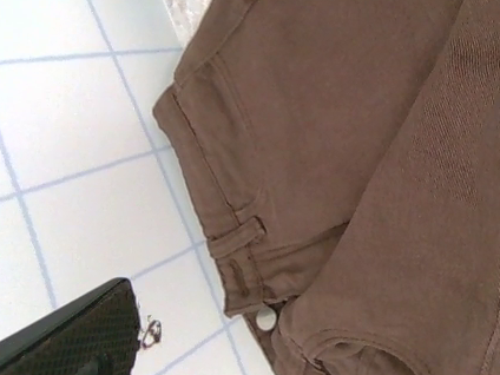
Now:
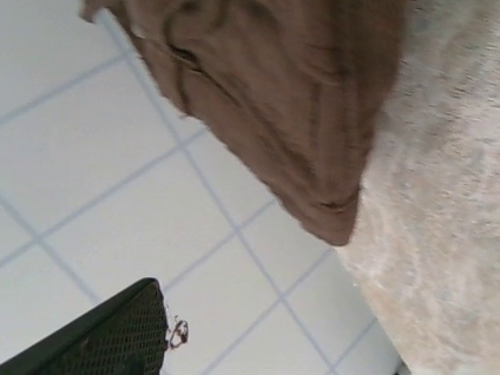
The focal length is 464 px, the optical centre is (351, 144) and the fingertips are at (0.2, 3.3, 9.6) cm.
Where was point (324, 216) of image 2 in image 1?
out of view
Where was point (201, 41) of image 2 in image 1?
[338, 360]
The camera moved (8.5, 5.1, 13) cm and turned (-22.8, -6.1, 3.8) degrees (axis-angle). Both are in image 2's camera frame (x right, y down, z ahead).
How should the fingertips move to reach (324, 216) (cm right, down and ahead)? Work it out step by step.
Match in image 1: out of view, so can't triangulate
Estimated depth ≈ 16.7 cm
Right of the camera = (x - centre x) * depth / focal length = (324 - 351) * 16.7 / 464 = -1.0 cm
Down from the camera = (y - centre y) * depth / focal length = (216 - 144) * 16.7 / 464 = 2.6 cm
From the fingertips = (right, down, depth) - fingertips = (-1.0, 2.6, 16.7) - (0.2, 3.3, 9.6) = (-1.2, -0.7, 7.1) cm
Between the fingers? no
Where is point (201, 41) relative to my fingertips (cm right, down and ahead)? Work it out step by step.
Match in image 1: (338, 360)
Lens distortion: small
With the camera's turn undone = (338, 360) rotated by (22.8, 6.1, -3.8) degrees = (394, 161)
Shift in x = 394 - 201 = 193 px
Pixels from centre = 394 - 351 = 43 px
Depth = (focal length * move right - pixels from centre * move ahead) / shift = (464 * 8.5 - 43 * 13) / 193 = (3944 - 559) / 193 = 3385 / 193 = 17.5 cm
Right of the camera = (x - centre x) * depth / focal length = (201 - 351) * 17.5 / 464 = -5.7 cm
Down from the camera = (y - centre y) * depth / focal length = (41 - 144) * 17.5 / 464 = -3.9 cm
From the fingertips = (right, down, depth) - fingertips = (-5.7, -3.9, 17.5) - (0.2, 3.3, 9.6) = (-5.9, -7.2, 7.9) cm
Between the fingers? no
